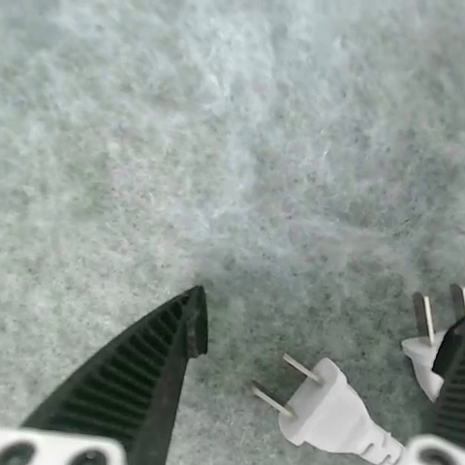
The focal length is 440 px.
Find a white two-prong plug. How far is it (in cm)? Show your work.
Pixel: (325, 416)
Edges: (295, 445), (358, 394)
Size in pixels = sqrt((358 - 295)**2 + (445 - 394)**2) = 81 px
True size ~ 2.3 cm
Distance = focal length * true size / size in pixels = 440 * 2.3 / 81 = 12.5 cm
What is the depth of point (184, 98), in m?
0.120
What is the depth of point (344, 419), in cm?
12.5
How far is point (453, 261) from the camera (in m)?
0.136
